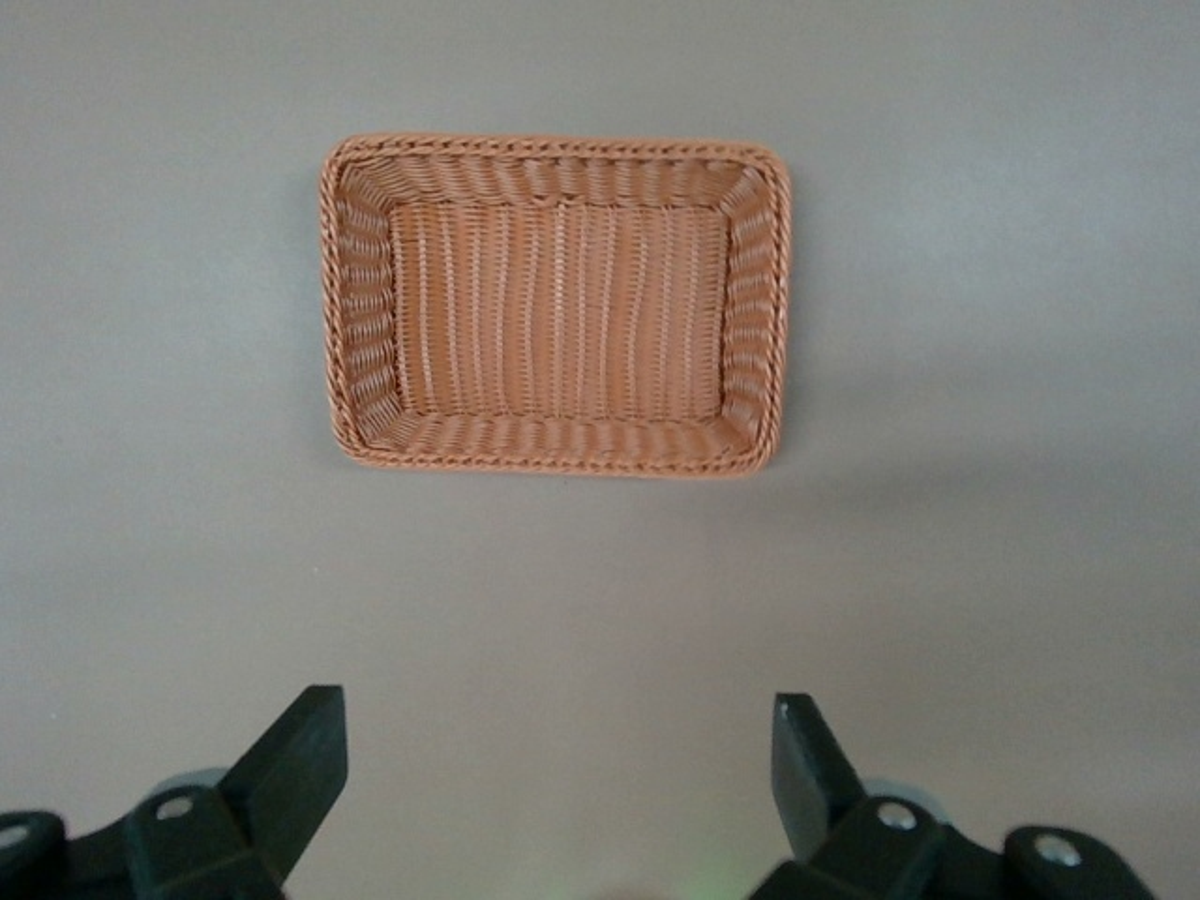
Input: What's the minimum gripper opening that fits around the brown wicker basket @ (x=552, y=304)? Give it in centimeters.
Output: 24.4 cm
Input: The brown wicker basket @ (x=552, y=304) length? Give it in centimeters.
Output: 34.5 cm
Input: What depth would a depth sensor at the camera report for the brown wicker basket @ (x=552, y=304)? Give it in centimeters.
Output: 59.7 cm
